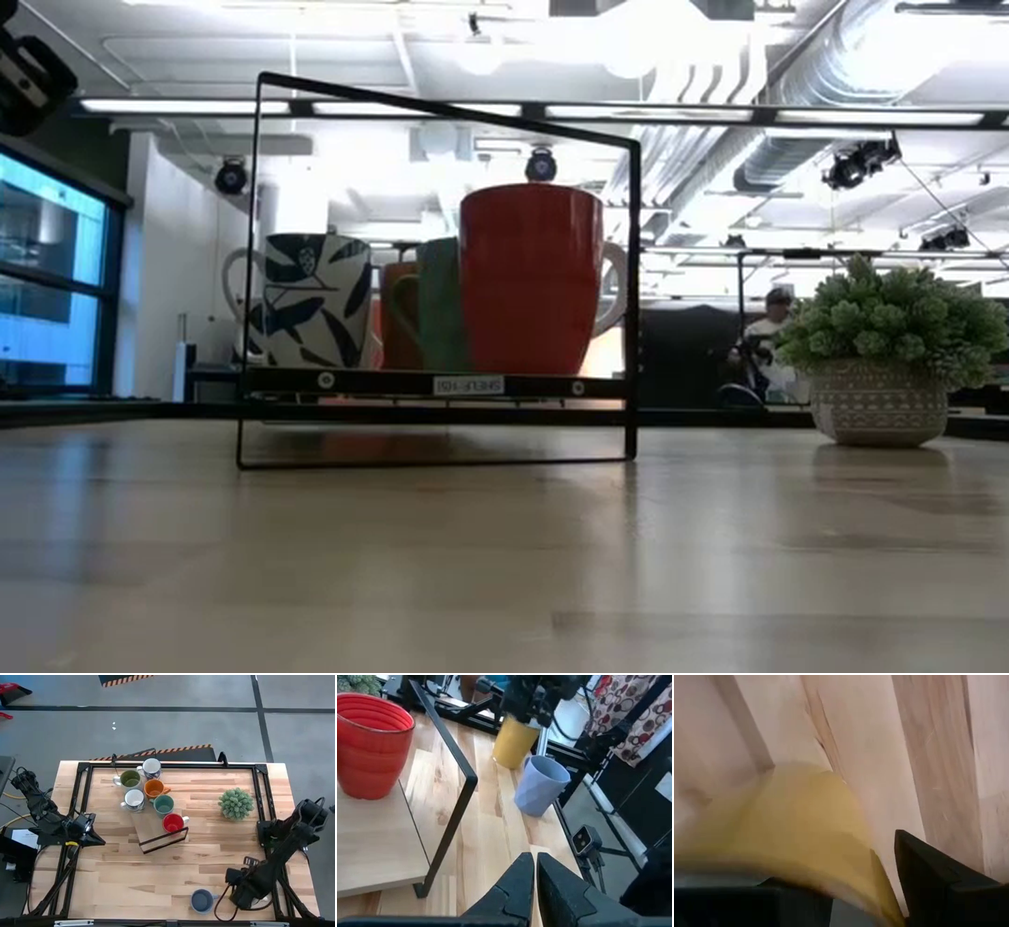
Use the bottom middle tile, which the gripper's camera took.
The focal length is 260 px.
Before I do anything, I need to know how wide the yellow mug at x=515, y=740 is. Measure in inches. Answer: 3.3 in.
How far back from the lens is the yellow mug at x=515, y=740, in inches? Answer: 24.2 in.
